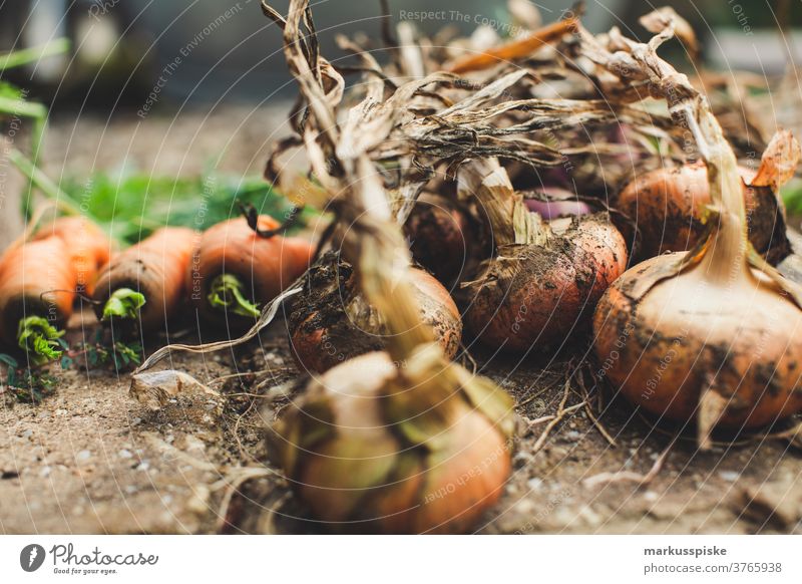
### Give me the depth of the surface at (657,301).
30 cm

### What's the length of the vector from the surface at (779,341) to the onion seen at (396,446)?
13 cm

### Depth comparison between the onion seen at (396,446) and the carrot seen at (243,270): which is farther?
The carrot

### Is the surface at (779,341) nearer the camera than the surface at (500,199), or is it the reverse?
The surface at (779,341)

